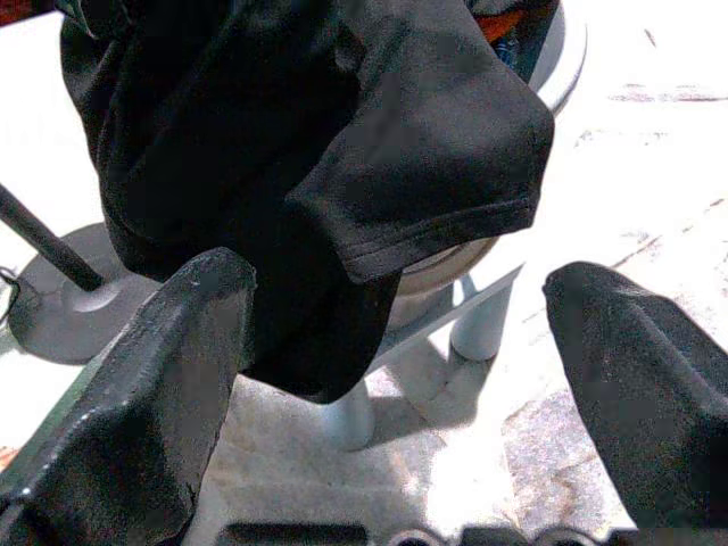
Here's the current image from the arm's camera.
Find the distance between the spot at (516, 196) and the spot at (102, 485).
Options: 34.7 cm | 21.3 cm
-> 21.3 cm
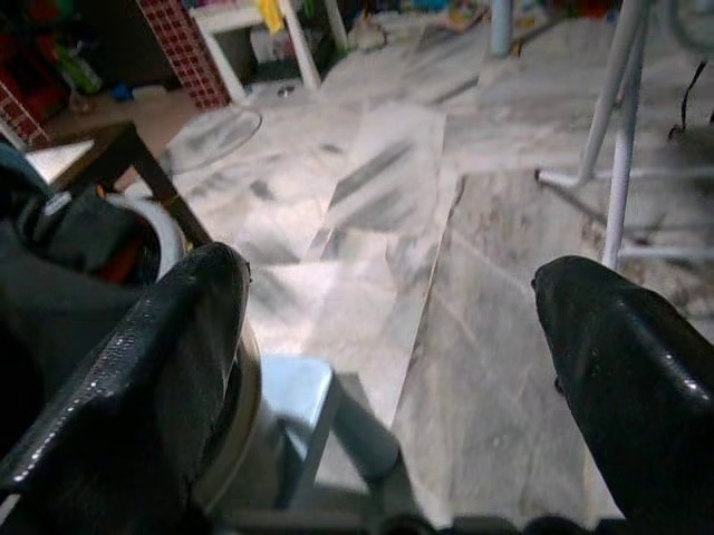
Find the distance between the spot at (652, 330) and the spot at (404, 251).
Options: 53.6 cm | 98.1 cm
-> 98.1 cm
